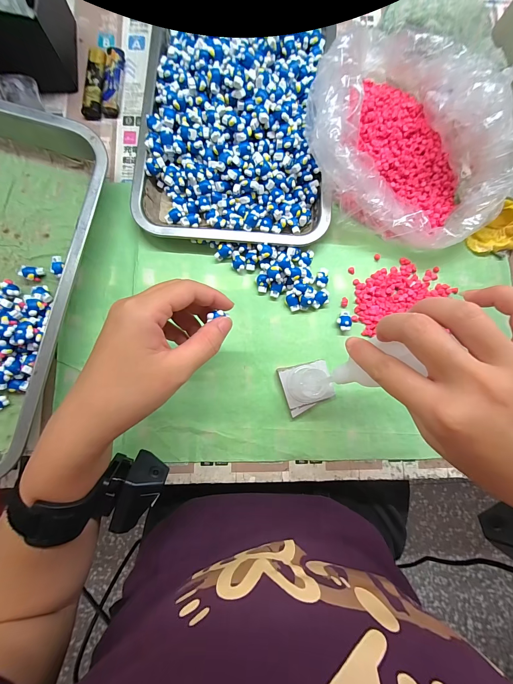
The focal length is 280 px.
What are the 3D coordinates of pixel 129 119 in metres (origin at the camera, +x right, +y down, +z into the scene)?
(-0.147, -0.258, 0.321)

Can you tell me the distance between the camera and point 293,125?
291 millimetres

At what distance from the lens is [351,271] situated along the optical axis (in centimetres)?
30.9

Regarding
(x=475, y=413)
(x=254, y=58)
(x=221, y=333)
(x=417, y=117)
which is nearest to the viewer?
(x=475, y=413)

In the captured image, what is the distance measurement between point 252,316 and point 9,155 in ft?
1.025

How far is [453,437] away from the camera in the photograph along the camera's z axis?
0.472 ft

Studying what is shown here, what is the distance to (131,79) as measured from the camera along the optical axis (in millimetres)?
329

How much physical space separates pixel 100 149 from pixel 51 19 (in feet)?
0.478

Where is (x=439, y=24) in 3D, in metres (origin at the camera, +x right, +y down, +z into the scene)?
(0.209, -0.363, 0.317)

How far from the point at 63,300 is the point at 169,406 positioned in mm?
140

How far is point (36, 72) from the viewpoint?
0.978ft

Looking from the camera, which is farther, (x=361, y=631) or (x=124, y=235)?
(x=124, y=235)

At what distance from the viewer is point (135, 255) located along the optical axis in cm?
30.1

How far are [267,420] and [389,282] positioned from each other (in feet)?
0.650

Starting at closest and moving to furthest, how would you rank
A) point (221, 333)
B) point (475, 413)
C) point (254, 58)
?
point (475, 413) < point (221, 333) < point (254, 58)

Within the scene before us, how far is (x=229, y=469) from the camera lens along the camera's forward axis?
0.912 feet

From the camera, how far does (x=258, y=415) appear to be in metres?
0.285

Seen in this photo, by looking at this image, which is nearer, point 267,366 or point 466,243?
point 267,366

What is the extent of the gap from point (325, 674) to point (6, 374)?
32.0 centimetres

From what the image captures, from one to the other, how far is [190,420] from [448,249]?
1.152ft

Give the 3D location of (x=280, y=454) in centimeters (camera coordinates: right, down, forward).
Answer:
(2.4, 11.3, 27.9)

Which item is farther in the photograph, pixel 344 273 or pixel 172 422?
pixel 344 273

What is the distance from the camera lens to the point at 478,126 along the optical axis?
25.0cm
